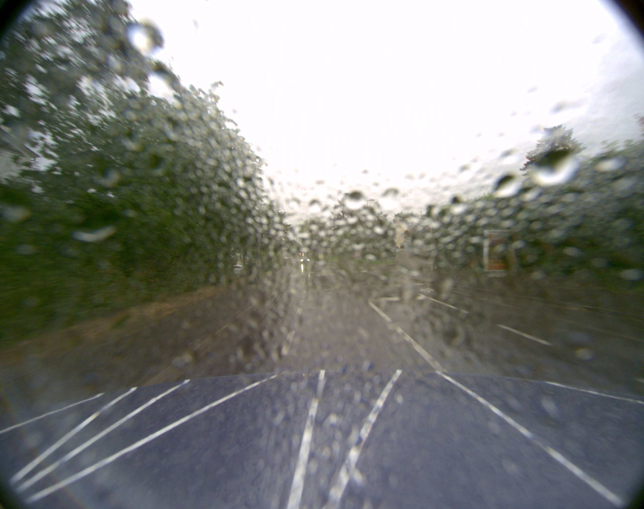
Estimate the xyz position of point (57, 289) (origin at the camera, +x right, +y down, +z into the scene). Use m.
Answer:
(-4.61, 0.56, 3.92)

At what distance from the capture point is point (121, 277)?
523 cm

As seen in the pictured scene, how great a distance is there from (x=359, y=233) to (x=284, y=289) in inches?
1079

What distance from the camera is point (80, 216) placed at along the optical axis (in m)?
4.59

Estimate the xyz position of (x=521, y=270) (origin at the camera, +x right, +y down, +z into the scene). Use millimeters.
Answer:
(8762, 569, 9997)

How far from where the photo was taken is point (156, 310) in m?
5.86

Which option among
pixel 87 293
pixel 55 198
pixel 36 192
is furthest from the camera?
pixel 36 192

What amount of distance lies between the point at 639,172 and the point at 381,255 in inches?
918

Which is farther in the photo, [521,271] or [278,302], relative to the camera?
[521,271]

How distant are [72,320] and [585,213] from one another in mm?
13382

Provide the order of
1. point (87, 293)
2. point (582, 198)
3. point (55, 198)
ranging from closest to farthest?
point (87, 293) → point (55, 198) → point (582, 198)

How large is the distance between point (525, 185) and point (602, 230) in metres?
3.31

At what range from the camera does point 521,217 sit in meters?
9.57

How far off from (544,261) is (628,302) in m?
3.53

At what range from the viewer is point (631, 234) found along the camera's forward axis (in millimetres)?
6228

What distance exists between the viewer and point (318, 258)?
240ft

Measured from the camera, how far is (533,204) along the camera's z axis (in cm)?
896

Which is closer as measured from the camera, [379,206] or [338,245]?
[338,245]

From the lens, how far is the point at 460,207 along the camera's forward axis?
13.0 metres

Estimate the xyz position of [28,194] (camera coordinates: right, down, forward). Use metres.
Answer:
(-6.55, -1.40, 5.03)

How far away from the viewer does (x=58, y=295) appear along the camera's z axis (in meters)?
3.82

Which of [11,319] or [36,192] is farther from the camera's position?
[36,192]

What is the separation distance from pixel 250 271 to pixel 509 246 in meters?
21.7
